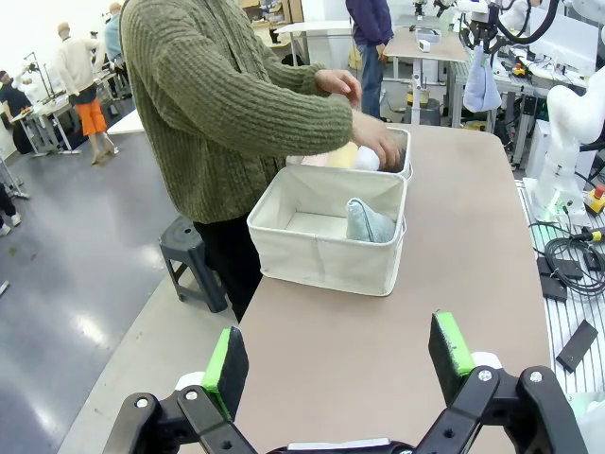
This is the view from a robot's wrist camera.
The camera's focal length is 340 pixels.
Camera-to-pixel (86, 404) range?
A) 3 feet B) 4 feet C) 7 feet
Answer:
B
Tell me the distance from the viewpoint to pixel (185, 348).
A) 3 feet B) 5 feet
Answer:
B
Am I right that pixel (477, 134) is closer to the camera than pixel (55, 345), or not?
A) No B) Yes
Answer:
B
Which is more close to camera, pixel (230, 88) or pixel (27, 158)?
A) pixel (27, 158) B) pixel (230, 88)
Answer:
B
